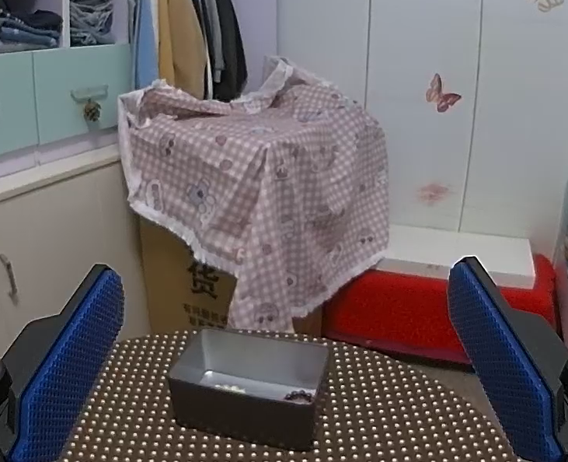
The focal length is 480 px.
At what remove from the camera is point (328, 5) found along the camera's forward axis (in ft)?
5.292

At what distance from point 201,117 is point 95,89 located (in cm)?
33.0

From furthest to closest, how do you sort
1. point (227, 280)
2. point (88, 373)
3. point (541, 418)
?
1. point (227, 280)
2. point (88, 373)
3. point (541, 418)

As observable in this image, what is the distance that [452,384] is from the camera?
59.05 inches

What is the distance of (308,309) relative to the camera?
1.309m

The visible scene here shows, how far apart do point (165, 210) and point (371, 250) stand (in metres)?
0.676

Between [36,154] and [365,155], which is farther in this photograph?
[365,155]

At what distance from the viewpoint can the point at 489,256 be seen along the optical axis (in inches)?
59.77

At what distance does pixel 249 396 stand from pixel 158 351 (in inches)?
8.13

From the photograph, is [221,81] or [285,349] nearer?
[285,349]

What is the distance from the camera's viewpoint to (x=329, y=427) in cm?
46.8

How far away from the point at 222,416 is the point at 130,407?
0.115m

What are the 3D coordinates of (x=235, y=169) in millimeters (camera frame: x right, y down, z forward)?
(-111, -139, 1100)

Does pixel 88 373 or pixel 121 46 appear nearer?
pixel 88 373

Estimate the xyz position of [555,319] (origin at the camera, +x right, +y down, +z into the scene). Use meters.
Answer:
(0.855, 0.313, 1.348)

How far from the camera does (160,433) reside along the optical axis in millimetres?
453

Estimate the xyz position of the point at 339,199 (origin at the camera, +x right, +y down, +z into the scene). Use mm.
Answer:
(158, -89, 1375)

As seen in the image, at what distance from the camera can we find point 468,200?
5.486 feet

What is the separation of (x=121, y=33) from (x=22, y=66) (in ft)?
1.348

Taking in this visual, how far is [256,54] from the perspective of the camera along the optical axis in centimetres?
171.2

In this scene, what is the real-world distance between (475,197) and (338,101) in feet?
2.038

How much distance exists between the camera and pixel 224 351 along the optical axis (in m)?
0.528

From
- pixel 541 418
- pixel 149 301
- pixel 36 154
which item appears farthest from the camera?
pixel 149 301
